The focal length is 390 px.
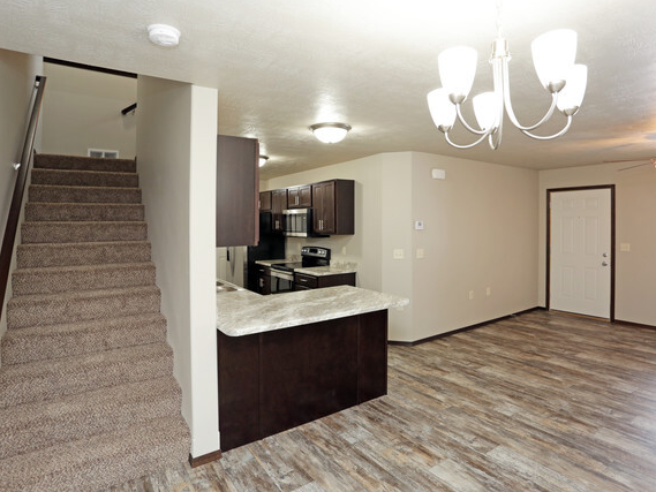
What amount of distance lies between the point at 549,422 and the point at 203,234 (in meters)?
2.92

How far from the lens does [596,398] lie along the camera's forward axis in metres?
3.44

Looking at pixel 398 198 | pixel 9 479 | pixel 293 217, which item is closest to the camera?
pixel 9 479

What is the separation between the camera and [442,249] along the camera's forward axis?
17.2ft

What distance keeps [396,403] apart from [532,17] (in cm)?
287

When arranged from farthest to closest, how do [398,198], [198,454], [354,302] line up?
1. [398,198]
2. [354,302]
3. [198,454]

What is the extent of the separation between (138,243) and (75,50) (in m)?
1.86

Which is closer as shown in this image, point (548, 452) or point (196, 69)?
point (196, 69)

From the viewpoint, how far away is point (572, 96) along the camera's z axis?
1497 mm

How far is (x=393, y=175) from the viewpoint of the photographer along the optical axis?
16.3 ft

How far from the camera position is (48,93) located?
5495 mm

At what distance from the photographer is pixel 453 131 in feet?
12.6

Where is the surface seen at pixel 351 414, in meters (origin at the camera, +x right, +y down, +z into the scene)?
(0.18, 1.36, 3.17)

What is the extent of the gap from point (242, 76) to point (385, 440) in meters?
2.60

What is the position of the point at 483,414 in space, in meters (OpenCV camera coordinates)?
(1.25, 1.35, 3.17)

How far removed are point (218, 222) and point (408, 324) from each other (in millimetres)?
3059

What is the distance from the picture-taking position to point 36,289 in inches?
116

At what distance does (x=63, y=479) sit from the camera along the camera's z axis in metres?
2.14

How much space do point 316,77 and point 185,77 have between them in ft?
2.61

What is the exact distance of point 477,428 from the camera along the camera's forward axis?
295 cm

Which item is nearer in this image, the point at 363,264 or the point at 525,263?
the point at 363,264

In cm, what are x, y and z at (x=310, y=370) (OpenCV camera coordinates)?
(-14, 97, 305)
